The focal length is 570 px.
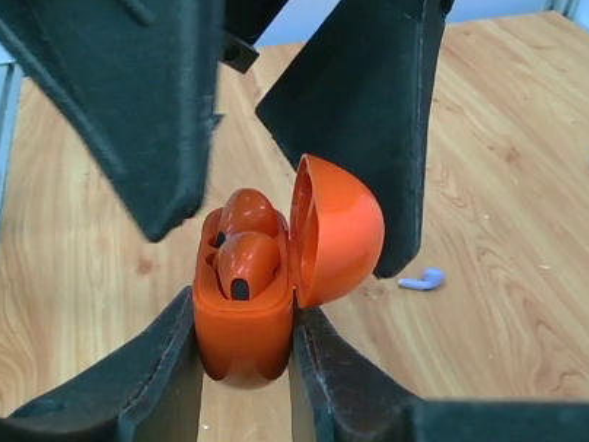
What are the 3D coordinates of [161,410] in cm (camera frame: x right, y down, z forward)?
(-2.0, 2.8, 8.2)

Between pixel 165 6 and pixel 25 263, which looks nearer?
pixel 165 6

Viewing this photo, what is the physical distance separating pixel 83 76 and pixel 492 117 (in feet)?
1.80

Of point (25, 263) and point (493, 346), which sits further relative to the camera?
point (25, 263)

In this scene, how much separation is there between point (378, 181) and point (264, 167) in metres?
0.38

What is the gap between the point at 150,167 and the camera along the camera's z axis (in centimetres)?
9.0

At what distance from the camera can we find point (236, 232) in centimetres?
12.7

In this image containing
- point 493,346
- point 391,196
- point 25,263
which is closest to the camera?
point 391,196

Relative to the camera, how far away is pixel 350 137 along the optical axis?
0.16 metres

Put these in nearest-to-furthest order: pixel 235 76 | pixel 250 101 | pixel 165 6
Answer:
pixel 165 6
pixel 250 101
pixel 235 76

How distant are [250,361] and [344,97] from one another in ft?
0.28

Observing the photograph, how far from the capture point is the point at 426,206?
19.09 inches

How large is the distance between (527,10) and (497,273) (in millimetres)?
549

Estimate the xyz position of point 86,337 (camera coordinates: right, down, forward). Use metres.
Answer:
(-0.142, 0.080, 0.379)

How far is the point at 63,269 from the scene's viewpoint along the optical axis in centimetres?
42.6

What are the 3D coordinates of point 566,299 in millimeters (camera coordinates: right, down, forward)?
(194, 56, 410)

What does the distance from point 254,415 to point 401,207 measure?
0.23 metres

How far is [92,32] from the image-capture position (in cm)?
10.4

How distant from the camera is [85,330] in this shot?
0.38 m

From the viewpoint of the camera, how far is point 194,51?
0.09m

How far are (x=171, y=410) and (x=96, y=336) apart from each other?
12.42 inches

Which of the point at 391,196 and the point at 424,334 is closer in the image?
the point at 391,196

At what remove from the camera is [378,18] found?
0.16 metres
